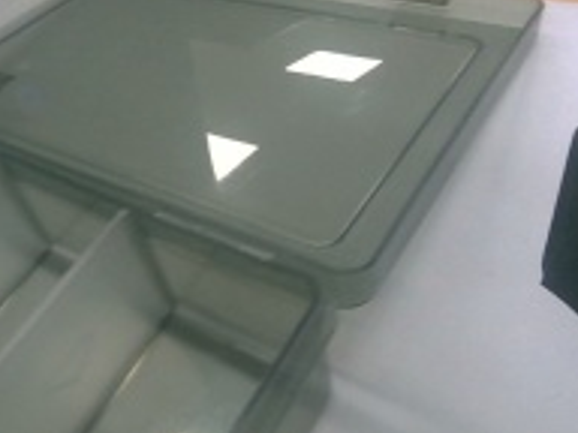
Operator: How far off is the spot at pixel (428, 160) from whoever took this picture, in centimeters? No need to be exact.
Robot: 19 cm
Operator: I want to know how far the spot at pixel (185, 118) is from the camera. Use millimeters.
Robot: 219 mm
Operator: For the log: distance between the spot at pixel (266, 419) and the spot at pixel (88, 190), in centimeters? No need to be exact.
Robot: 7 cm
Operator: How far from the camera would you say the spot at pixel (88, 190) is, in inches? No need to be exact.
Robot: 6 in
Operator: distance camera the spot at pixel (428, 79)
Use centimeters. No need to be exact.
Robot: 21 cm
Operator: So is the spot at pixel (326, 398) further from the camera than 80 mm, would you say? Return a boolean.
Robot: true
